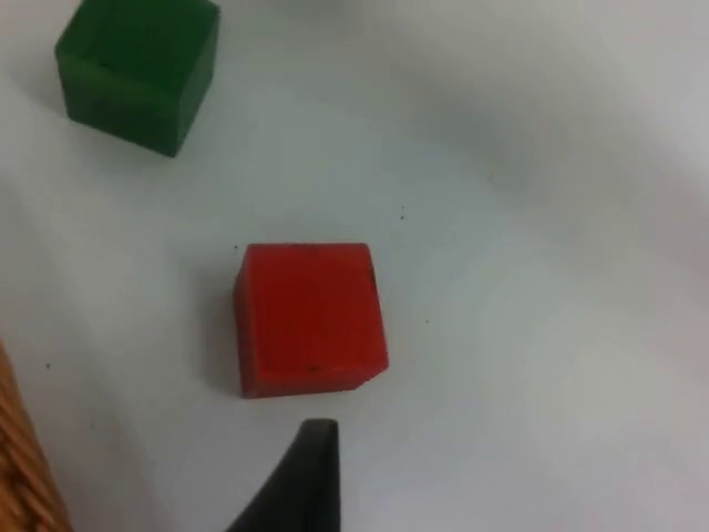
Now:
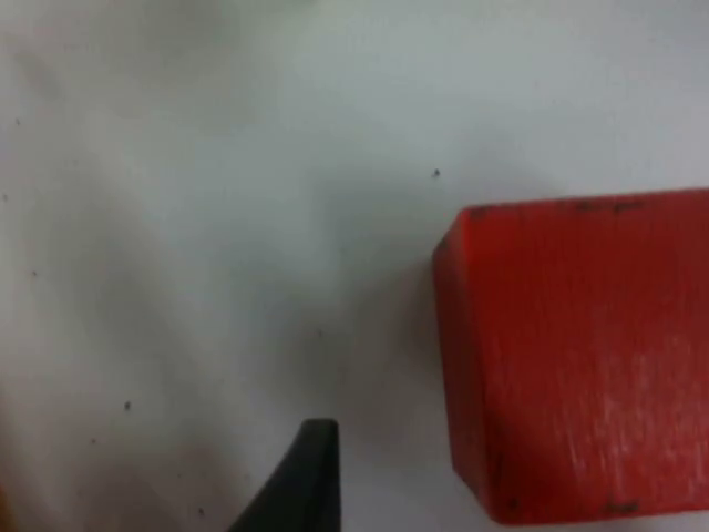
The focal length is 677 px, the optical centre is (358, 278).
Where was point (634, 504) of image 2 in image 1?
[317, 366]
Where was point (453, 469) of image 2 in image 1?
[240, 397]
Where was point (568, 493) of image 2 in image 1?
[291, 361]
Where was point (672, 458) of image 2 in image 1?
[333, 347]
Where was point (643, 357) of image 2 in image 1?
[322, 307]
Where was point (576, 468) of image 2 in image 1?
[294, 351]
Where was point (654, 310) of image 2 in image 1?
[326, 289]
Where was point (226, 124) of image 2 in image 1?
[118, 213]
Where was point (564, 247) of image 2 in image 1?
[291, 262]
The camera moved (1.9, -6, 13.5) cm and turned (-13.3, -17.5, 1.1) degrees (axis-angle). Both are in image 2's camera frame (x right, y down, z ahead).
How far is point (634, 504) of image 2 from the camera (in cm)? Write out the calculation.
Same point in image 1: (317, 366)
Lens distortion: small
Corrected for the turn = (317, 366) rotated by (13.3, 17.5, -1.1) degrees = (528, 206)
Shift in y = 206 − 504 = -298 px
Pixels from centre = 206 − 278 = -72 px
Depth = (focal length × move down − pixels from centre × move ahead) ÷ shift = (677 × (-6) − (-72) × 13.5) ÷ (-298) = (-4062 − (-972)) ÷ (-298) = -3090 ÷ (-298) = 10.4 cm
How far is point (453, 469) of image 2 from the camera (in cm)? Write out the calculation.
Same point in image 1: (240, 397)
Lens distortion: small
Corrected for the turn = (240, 397) rotated by (13.3, 17.5, -1.1) degrees = (450, 237)
Shift in y = 237 − 469 = -232 px
Pixels from centre = 237 − 278 = -41 px
Depth = (focal length × move down − pixels from centre × move ahead) ÷ shift = (677 × (-6) − (-41) × 13.5) ÷ (-232) = (-4062 − (-553.5)) ÷ (-232) = -3508.5 ÷ (-232) = 15.1 cm
